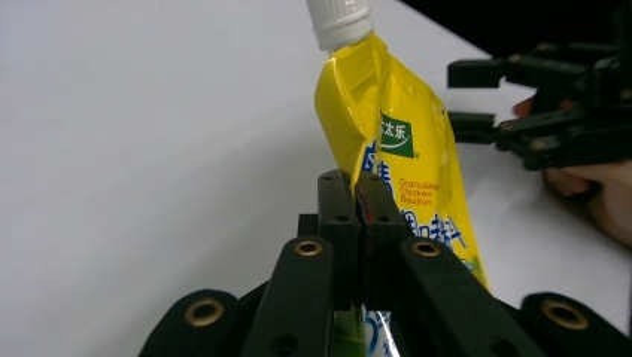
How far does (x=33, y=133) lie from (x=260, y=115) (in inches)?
4.90

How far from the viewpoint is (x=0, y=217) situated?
0.15 meters

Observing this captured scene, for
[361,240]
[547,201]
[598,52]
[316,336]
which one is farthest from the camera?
[547,201]

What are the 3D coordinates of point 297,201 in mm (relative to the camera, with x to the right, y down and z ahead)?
(-11, 13, 188)

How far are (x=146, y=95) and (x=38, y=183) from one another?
0.256ft

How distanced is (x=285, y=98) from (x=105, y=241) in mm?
142

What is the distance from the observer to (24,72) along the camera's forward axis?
0.632 ft

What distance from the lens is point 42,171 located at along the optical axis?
0.533ft

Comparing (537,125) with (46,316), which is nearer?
(46,316)

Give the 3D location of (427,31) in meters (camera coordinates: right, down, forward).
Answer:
(0.117, -0.156, 0.340)

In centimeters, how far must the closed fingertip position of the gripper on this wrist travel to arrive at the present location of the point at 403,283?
4.6

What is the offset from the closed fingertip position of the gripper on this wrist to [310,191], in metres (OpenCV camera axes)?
(-0.013, 0.000, 0.081)

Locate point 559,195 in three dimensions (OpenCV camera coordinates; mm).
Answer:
(188, 13, 248)

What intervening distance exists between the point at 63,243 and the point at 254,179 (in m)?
0.10

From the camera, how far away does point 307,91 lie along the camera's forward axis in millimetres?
243

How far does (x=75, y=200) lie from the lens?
0.520ft

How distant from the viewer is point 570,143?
179mm

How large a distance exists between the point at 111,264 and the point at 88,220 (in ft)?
0.09

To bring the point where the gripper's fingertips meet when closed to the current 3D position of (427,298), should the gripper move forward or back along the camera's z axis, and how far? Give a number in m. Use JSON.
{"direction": "back", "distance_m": 0.055}

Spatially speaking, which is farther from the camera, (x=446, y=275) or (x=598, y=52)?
(x=598, y=52)

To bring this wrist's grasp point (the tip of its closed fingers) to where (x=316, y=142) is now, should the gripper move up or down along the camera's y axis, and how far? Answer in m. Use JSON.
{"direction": "up", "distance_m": 0.032}

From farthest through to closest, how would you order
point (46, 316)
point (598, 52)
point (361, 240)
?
point (598, 52) → point (46, 316) → point (361, 240)

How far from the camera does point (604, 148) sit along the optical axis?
179 millimetres

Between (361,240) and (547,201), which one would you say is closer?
(361,240)

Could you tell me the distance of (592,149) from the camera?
18.0 centimetres

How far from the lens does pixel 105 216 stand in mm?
158

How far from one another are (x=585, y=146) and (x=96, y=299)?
0.848ft
